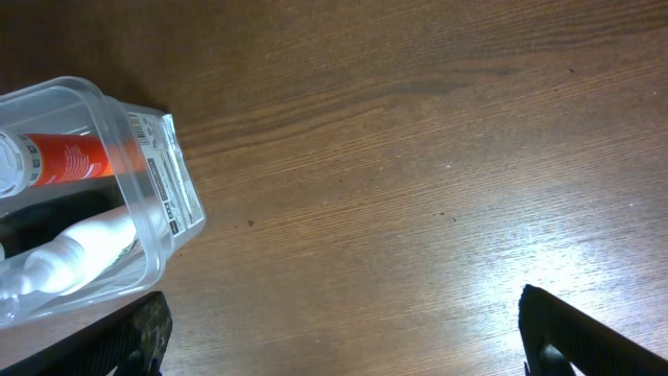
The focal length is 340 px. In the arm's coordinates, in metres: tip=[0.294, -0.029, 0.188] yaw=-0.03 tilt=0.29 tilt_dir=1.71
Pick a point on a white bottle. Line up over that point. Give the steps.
White bottle: at (66, 262)
Where the gripper would land: (344, 196)
Gap right in the image ≈ -0.156 m
Gap up in the image ≈ -0.022 m
Image right, in the arm's axes = (cos(yaw), sin(yaw)) = (cos(-0.03), sin(-0.03)) = (1.000, -0.030)
Image up, in the arm's axes = (-sin(yaw), cos(yaw)) = (0.030, 1.000)
Move = gap right × image right + gap up × image up = -0.156 × (1.000, -0.030) + (-0.022) × (0.030, 1.000) = (-0.157, -0.017) m
New position = tip + move = (0.294, -0.029) + (-0.157, -0.017) = (0.137, -0.046) m
Distance to move = √((-0.157)² + (-0.017)²) = 0.158 m
Lined up already (within 0.02 m)? 0.158 ≥ 0.02, so no
